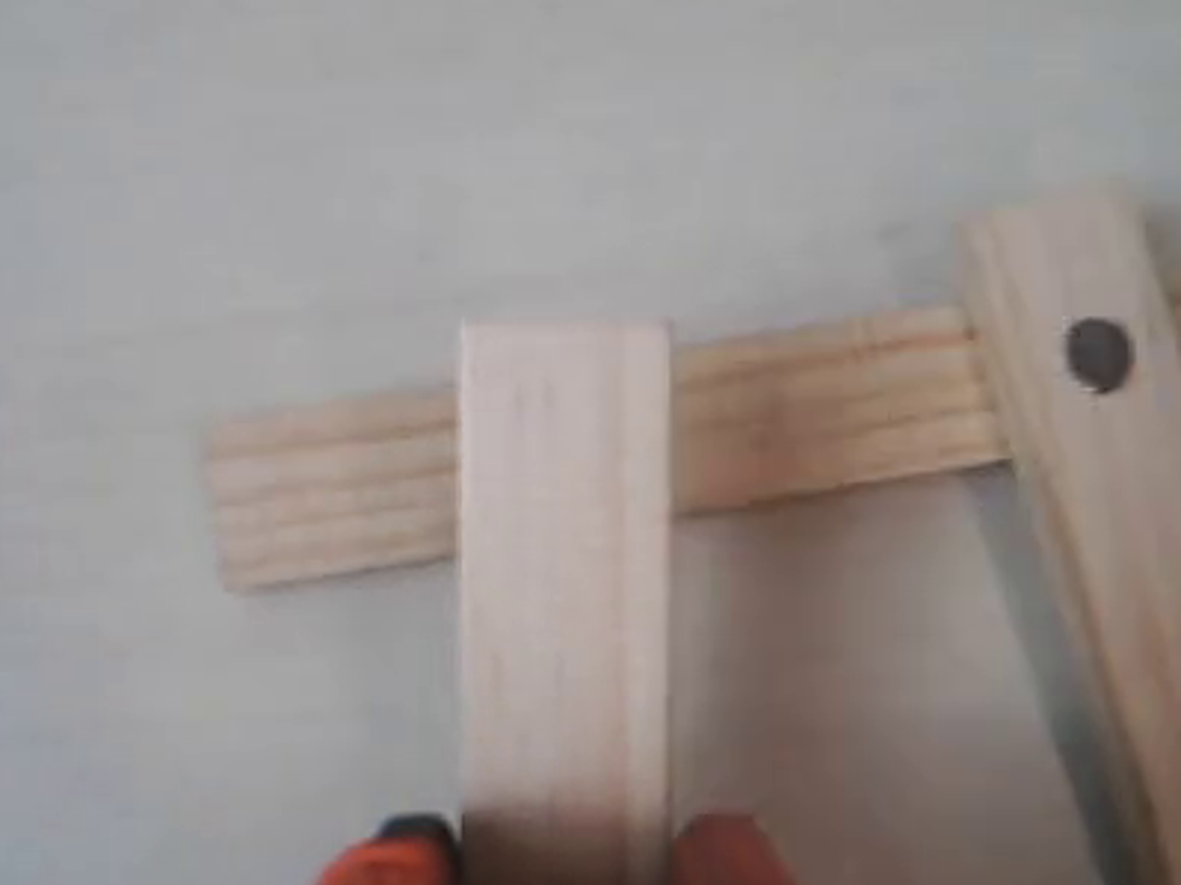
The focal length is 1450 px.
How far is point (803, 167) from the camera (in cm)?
16.0
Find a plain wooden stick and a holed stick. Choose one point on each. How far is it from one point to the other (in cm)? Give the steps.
Plain wooden stick: pixel (566, 584), depth ≈ 10.6 cm
Holed stick: pixel (1170, 723), depth ≈ 14.1 cm
Difference in the image plane ≈ 6.0 cm
Depth difference = 14.1 - 10.6 = 3.5 cm
Distance = √(difference in the image plane² + depth difference²) = √(6.0² + 3.5²) = 6.9 cm
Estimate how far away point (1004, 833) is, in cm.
15.1
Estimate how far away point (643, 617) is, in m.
0.106
